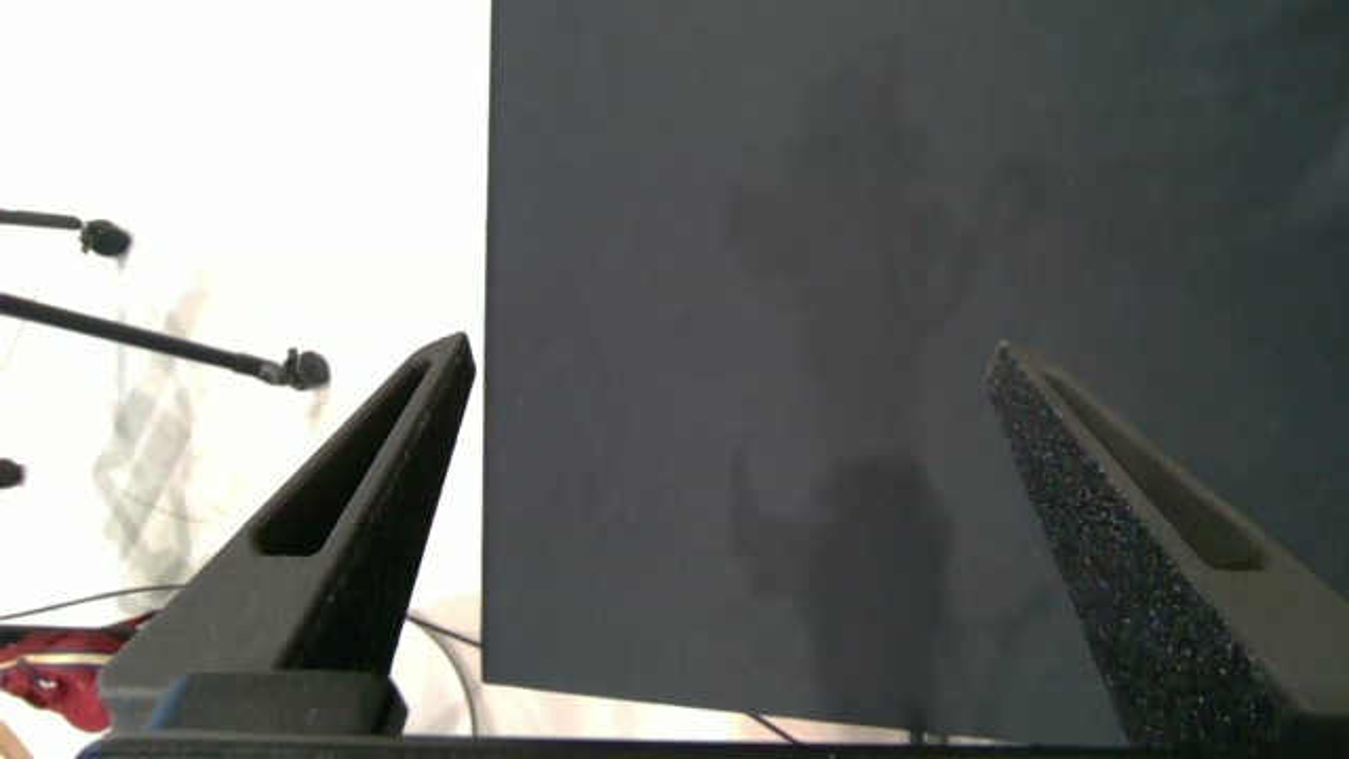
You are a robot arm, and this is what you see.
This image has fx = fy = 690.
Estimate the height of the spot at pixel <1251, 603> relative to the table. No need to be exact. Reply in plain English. Its height is 14 inches.
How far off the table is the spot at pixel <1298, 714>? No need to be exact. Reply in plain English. Its height is 14 inches.
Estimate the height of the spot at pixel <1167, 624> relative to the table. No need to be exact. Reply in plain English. It's 14 inches up.
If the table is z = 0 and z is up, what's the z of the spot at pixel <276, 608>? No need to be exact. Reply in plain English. Its height is 15 inches.
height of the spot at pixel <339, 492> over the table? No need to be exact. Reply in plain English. Its height is 14 inches.
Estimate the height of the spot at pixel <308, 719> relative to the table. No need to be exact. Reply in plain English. Its height is 15 inches.
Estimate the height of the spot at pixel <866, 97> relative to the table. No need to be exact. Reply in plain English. It's 0 inches up.
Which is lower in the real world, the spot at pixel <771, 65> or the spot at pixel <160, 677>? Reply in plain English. The spot at pixel <771, 65> is lower.
